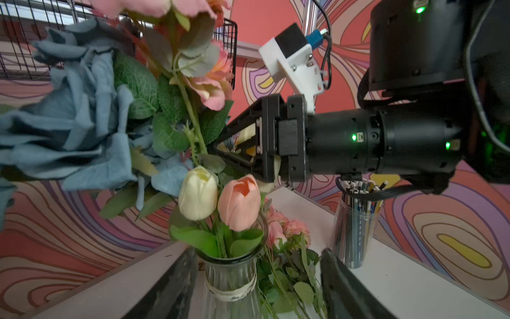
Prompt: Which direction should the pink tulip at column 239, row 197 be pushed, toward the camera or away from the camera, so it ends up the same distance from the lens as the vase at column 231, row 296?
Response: away from the camera

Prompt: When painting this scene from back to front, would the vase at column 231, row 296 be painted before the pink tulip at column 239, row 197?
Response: yes

